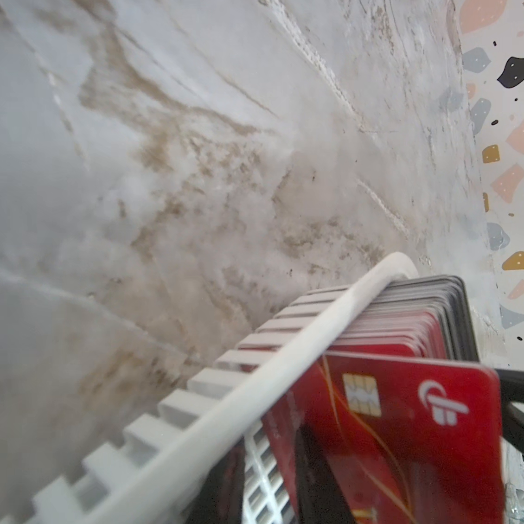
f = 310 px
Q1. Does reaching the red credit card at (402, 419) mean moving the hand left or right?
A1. right

